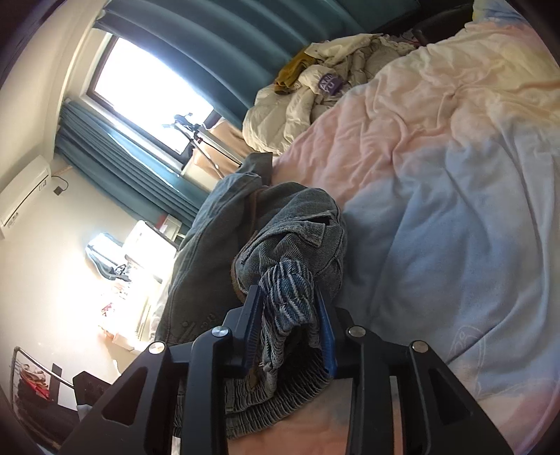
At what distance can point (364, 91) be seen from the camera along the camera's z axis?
0.34 m

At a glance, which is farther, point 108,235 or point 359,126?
point 108,235

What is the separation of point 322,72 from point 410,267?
0.85 meters

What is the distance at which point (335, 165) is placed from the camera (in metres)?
0.31

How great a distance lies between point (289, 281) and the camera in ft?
0.37

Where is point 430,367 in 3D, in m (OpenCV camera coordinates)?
(0.050, 0.046, 0.050)

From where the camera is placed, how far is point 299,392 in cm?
15.0

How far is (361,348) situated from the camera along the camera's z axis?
0.214ft

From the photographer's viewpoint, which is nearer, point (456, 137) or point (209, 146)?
point (456, 137)

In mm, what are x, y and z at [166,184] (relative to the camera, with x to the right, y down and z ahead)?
(-971, -419, 1536)

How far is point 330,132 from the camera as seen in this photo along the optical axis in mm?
361

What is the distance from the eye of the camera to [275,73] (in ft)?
3.49

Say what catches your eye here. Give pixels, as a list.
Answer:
- jeans (217, 252)
- bright window (147, 94)

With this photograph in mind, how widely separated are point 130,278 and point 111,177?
100.7 cm

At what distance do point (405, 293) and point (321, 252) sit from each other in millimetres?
78

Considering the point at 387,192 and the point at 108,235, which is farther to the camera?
the point at 108,235

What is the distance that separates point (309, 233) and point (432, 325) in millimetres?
115

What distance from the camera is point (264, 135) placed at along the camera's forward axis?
3.010ft
